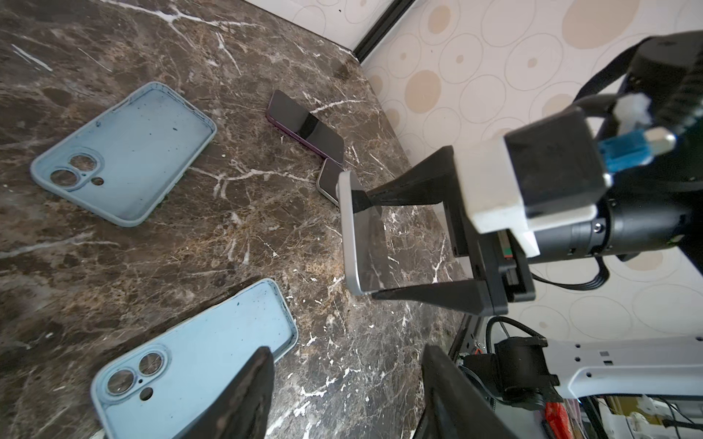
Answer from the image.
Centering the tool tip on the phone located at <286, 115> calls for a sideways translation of 9.2 centimeters to the left.
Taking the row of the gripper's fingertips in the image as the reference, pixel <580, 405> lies below it.
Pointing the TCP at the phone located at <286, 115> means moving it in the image up.
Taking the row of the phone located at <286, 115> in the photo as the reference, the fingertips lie below it.
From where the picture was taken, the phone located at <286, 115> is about 39.0 centimeters away.
